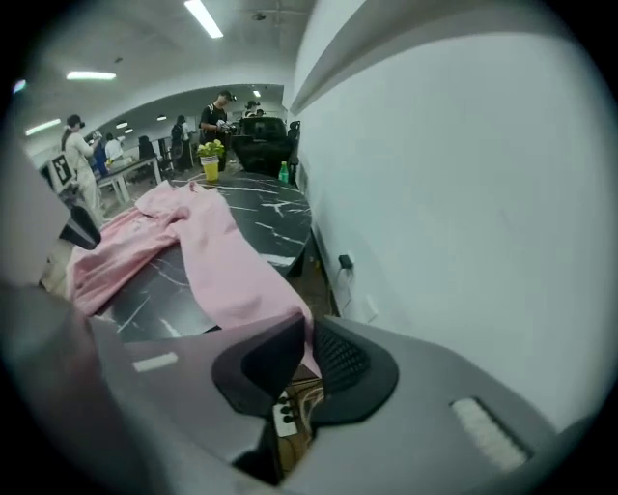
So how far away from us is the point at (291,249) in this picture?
28.2 cm

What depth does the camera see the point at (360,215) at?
63.4 cm

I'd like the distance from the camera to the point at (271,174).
124.3 cm

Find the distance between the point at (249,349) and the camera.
5.6 cm

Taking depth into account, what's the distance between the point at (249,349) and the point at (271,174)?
141.0 cm

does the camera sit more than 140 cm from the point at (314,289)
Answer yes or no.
no

